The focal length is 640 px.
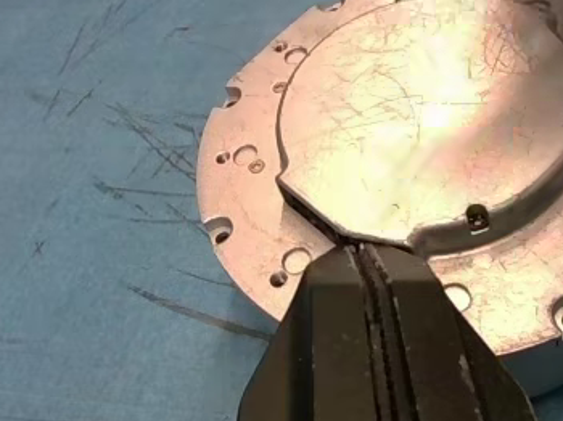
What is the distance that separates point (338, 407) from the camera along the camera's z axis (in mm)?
63

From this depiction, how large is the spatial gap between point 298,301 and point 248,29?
0.561 feet

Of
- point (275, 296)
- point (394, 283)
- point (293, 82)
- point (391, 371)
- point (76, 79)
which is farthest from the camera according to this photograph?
point (76, 79)

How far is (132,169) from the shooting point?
194 millimetres

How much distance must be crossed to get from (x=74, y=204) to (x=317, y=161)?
9.6 cm

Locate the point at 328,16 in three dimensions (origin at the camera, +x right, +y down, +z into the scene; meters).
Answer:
(0.011, -0.046, 0.150)

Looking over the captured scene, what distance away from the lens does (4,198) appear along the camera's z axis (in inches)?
7.79

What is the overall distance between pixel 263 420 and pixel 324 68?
0.09m

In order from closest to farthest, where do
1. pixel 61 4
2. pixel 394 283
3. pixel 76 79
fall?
pixel 394 283, pixel 76 79, pixel 61 4

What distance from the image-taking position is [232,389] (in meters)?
0.13

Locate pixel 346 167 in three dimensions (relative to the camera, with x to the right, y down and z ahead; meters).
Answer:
(0.012, -0.008, 0.117)

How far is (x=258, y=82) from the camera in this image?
14.4 cm

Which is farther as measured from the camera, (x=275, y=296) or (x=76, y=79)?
(x=76, y=79)

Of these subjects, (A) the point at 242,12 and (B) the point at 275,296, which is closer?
(B) the point at 275,296

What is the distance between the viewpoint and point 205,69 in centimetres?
22.3

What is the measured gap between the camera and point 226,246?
4.76 inches

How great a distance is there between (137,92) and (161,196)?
58 millimetres

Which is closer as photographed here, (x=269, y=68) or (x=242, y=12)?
(x=269, y=68)

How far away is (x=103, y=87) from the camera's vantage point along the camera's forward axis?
0.23 metres

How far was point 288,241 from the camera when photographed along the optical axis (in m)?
0.12

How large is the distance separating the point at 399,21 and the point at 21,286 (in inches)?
4.60

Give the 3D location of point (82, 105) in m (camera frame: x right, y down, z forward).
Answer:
(-0.070, -0.037, 0.226)

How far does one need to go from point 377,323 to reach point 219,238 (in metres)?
0.05
